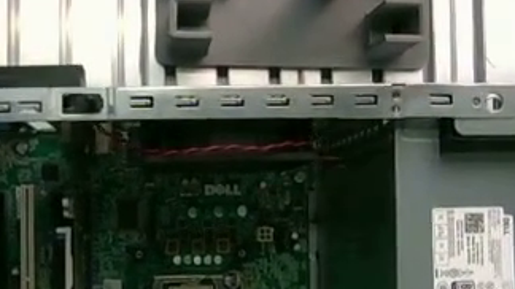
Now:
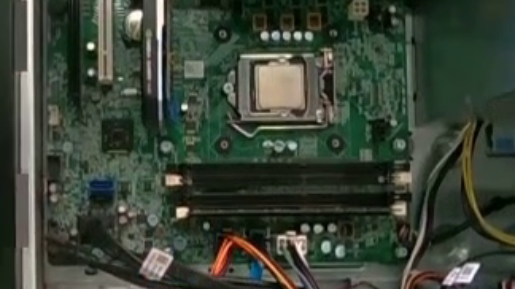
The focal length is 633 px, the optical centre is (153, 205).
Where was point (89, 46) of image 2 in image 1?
[14, 271]
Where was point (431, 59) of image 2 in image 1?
[329, 285]
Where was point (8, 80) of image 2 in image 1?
out of view
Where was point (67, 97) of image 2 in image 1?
out of view
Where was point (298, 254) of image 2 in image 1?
out of view
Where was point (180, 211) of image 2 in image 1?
out of view
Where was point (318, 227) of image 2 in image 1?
out of view
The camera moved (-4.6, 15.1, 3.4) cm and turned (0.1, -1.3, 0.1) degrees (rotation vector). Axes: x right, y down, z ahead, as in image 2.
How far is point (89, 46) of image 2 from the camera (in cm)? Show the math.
In image 1: (14, 271)
Lens distortion: small
Corrected for the turn = (14, 271) rotated by (-0.1, 1.3, -0.1) degrees = (29, 272)
Disparity in y = 272 - 46 = 226 px
Pixels from centre = 272 - 205 = 67 px
Depth = (focal length * move down - pixels from centre * move ahead) / disparity = (633 * 15.1 - 67 * 3.4) / 226 = (9558.3 - 227.8) / 226 = 9330.5 / 226 = 41.3 cm
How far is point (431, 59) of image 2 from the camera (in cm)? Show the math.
In image 1: (329, 285)
Lens distortion: small
Corrected for the turn = (329, 285) rotated by (-0.1, 1.3, -0.1) degrees = (345, 286)
Disparity in y = 286 - 59 = 227 px
Pixels from centre = 286 - 205 = 81 px
Depth = (focal length * move down - pixels from centre * move ahead) / disparity = (633 * 15.1 - 81 * 3.4) / 227 = (9558.3 - 275.4) / 227 = 9282.9 / 227 = 40.9 cm
